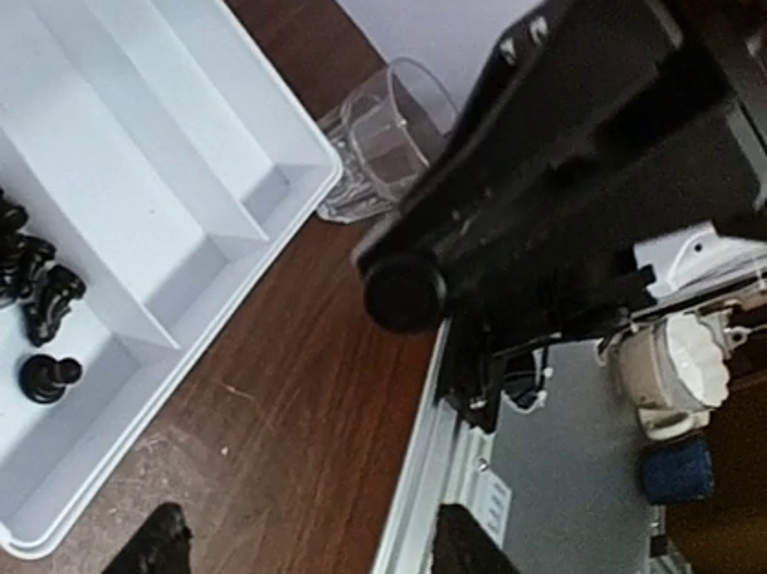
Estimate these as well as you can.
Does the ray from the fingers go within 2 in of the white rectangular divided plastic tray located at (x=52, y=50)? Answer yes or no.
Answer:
No
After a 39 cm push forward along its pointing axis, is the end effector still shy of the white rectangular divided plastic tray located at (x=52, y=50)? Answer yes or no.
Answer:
No
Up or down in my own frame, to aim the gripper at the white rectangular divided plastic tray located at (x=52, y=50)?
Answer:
Up
